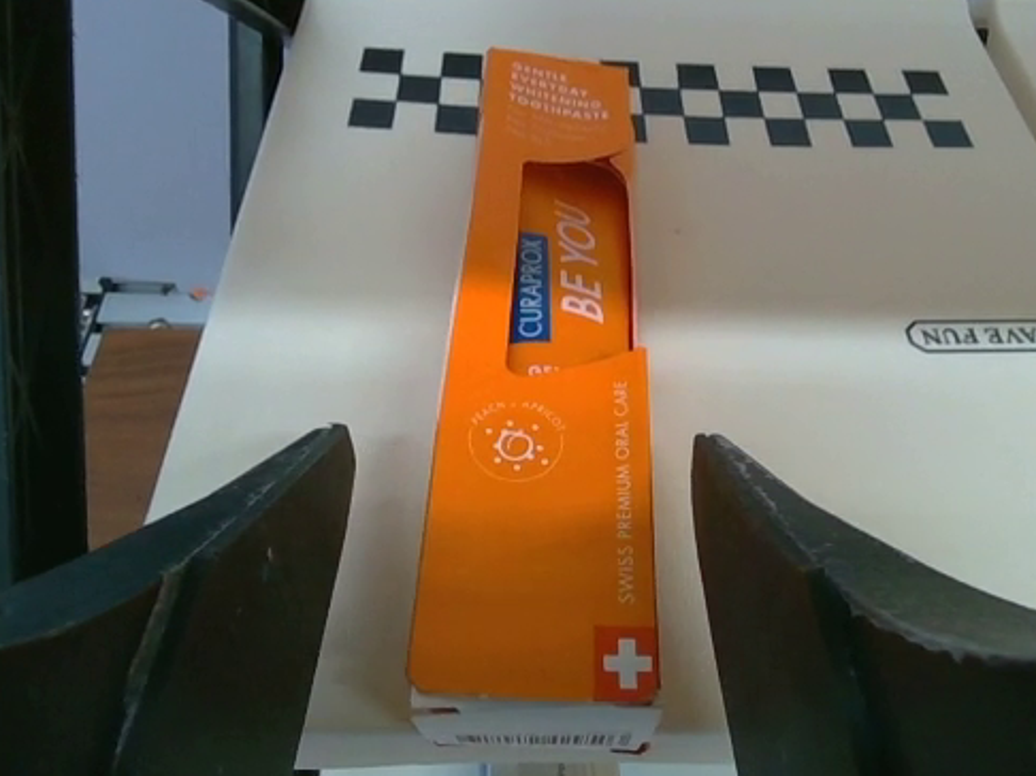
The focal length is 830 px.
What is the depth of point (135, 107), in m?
0.40
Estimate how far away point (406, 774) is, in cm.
31.2
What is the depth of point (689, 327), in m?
0.20
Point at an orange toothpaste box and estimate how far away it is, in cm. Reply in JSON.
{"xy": [536, 597], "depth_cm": 12.2}
